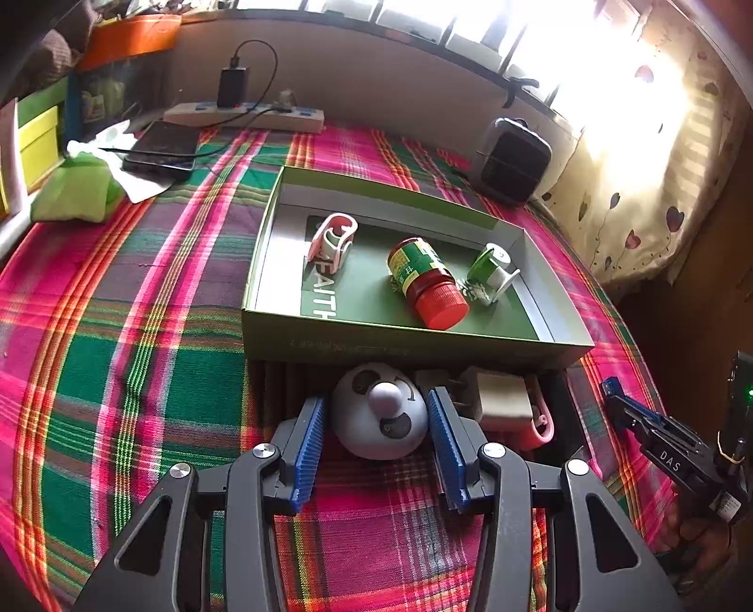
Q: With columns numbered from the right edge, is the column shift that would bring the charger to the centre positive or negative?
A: positive
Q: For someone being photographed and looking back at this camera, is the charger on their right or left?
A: left
